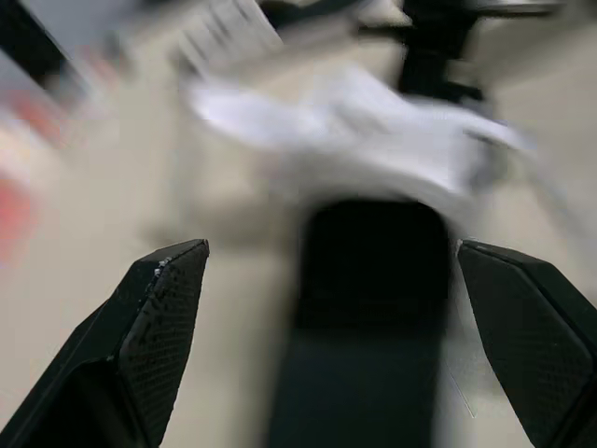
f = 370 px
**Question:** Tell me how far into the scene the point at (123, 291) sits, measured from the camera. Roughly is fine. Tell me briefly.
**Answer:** The camera is 3 inches from the point at (123, 291).

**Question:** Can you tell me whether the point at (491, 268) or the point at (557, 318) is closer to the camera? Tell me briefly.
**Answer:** The point at (557, 318) is closest.

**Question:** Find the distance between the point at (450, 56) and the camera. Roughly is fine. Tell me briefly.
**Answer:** The camera is 8 inches from the point at (450, 56).

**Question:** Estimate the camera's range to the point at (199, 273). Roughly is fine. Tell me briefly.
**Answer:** Around 4 inches.

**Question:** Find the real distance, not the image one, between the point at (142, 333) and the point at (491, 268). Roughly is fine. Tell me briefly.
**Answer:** They're about 3 inches apart.

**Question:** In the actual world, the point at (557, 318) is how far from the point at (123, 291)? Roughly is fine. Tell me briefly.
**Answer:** They're about 3 inches apart.

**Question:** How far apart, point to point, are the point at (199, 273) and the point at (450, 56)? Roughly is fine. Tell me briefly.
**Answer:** About 8 inches, straight-line.

